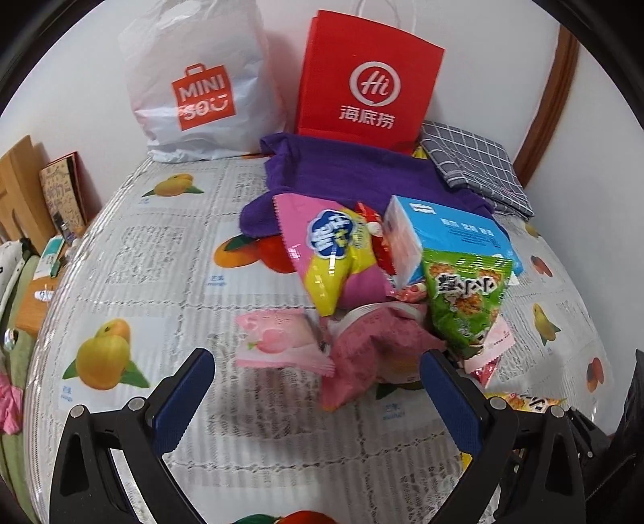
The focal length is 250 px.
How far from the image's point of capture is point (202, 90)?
0.820ft

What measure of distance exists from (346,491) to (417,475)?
0.051 meters

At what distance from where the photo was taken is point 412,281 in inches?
7.89

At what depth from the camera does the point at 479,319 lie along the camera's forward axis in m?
0.135

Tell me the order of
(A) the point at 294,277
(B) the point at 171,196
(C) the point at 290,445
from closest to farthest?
(C) the point at 290,445 → (A) the point at 294,277 → (B) the point at 171,196

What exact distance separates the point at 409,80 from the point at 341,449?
488 mm

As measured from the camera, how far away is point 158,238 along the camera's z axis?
8.53 inches

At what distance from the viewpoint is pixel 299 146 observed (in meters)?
0.365

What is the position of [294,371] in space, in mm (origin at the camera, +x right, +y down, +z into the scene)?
(-15, 63, 161)

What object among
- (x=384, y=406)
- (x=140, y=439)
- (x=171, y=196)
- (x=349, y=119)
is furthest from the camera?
(x=349, y=119)

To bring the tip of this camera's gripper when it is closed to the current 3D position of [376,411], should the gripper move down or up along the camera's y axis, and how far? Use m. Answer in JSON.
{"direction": "down", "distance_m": 0.054}

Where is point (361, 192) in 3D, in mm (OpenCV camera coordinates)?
(62, -121, 325)

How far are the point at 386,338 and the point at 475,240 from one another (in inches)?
6.14

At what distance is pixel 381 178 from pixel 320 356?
1.090ft

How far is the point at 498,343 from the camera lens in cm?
16.0

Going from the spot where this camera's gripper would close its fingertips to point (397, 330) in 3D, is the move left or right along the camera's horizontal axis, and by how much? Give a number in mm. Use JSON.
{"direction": "right", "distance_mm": 44}

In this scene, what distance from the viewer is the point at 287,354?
0.126m

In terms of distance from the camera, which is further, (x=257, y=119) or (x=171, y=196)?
(x=257, y=119)

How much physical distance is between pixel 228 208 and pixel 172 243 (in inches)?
3.08

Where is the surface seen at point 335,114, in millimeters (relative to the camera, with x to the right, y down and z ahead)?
(30, -274, 345)

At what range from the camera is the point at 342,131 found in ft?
1.217

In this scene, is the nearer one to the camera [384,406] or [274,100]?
[384,406]

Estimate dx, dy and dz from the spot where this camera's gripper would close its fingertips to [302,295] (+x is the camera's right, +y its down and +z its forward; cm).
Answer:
(-1.2, -2.1, 7.4)

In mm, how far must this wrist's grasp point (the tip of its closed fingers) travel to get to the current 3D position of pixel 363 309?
34

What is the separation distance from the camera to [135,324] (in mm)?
156

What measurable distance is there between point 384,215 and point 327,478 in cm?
24.4

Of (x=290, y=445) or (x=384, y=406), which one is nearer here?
(x=290, y=445)
